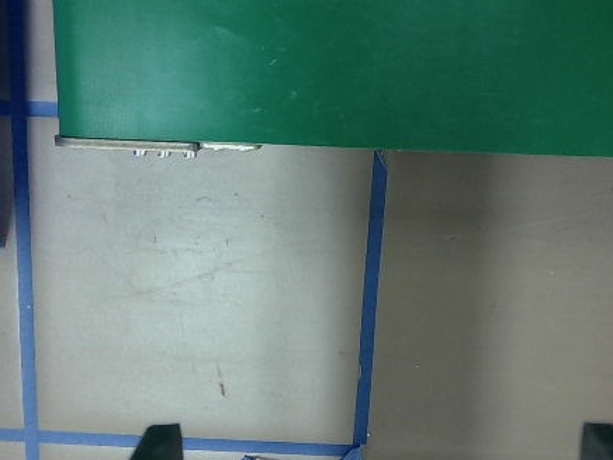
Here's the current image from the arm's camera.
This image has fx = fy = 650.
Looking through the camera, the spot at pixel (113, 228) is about 0.452 metres away.
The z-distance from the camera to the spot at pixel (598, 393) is 0.472 metres.
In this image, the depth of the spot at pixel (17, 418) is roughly 0.490 metres.
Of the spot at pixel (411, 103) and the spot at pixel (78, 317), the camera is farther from the spot at pixel (78, 317).
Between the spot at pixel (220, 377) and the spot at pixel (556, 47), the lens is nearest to the spot at pixel (556, 47).
